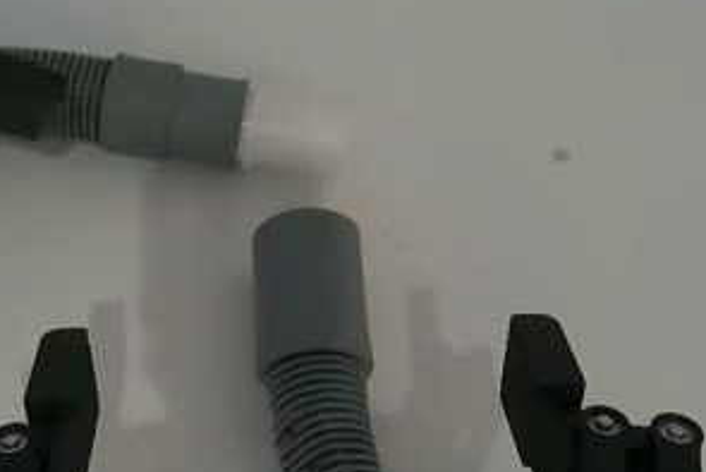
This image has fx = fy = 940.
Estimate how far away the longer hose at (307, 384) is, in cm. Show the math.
Real size ≈ 2.2 cm
Edge pixels: (266, 391), (370, 374)
Apparent size = √((370 - 266)² + (391 - 374)²) = 105 px
Depth = focal length × real size / apparent size = 940 × 2.2 / 105 = 19.7 cm
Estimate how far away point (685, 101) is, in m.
0.259
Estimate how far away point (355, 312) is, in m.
0.199
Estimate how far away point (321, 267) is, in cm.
20.0
